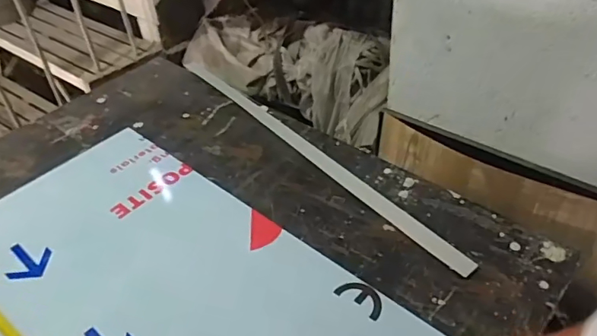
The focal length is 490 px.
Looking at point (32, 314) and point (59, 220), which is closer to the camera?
point (32, 314)

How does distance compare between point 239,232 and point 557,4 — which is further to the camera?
point 239,232

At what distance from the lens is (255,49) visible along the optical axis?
1.458 meters

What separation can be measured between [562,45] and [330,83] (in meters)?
0.655

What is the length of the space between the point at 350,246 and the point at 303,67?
2.121 ft

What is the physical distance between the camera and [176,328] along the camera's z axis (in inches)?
31.23

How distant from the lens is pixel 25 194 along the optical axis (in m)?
1.073

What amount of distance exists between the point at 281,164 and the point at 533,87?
51.2 cm

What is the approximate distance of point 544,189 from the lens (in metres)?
0.857

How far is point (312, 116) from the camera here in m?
1.382

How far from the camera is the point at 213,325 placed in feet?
2.575

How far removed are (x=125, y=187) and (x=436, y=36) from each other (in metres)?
0.694

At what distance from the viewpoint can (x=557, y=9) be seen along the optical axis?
741 millimetres

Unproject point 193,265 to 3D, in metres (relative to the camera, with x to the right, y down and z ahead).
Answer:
(-0.185, 0.173, 0.882)

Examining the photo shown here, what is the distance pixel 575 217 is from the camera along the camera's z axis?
0.851 m

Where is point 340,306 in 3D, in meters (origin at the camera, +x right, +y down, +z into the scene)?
(0.067, 0.222, 0.780)

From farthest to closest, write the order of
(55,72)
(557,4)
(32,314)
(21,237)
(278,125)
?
1. (55,72)
2. (278,125)
3. (21,237)
4. (32,314)
5. (557,4)

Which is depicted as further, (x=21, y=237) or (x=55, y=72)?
(x=55, y=72)

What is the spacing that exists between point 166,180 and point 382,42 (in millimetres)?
714

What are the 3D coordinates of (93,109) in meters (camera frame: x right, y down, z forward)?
(-0.526, -0.150, 1.299)

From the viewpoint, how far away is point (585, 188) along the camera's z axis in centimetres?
85.1

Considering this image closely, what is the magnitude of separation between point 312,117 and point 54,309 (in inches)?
31.41

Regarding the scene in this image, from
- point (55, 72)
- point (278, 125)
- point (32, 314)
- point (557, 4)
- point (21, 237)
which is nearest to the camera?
point (557, 4)
